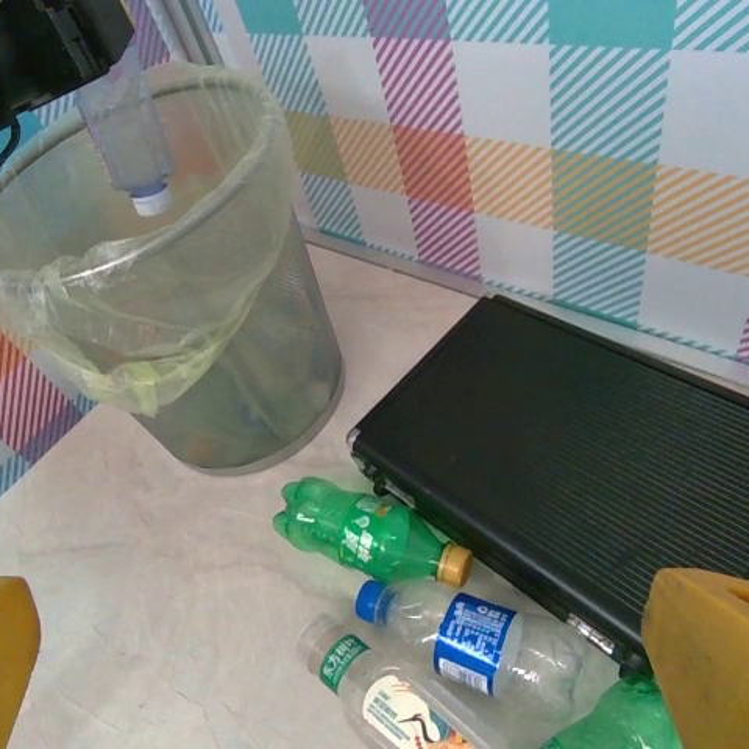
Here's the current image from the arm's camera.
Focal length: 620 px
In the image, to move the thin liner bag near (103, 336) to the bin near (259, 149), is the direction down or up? Up.
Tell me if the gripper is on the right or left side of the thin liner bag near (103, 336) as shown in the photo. Right.
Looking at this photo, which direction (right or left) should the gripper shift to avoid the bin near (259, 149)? Right.
